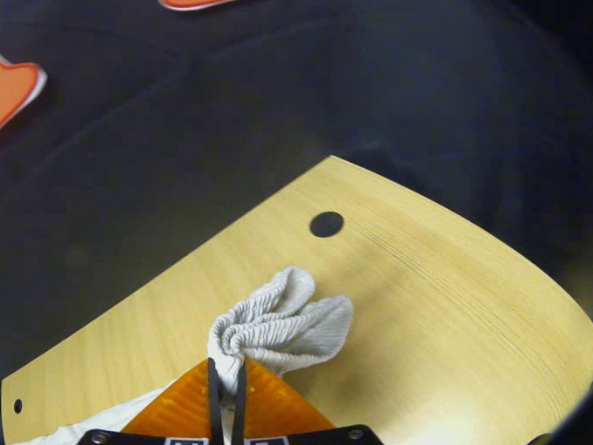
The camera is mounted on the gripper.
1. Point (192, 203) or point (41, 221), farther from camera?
Point (192, 203).
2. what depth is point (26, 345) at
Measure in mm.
Around 340 millimetres.
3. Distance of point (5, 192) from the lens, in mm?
Around 228 millimetres.
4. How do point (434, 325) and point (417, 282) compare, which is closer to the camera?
Point (434, 325).
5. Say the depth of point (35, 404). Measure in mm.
Around 261 millimetres.
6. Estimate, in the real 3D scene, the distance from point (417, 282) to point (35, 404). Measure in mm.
Around 767 millimetres.
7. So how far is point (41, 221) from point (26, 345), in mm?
Around 385 millimetres.
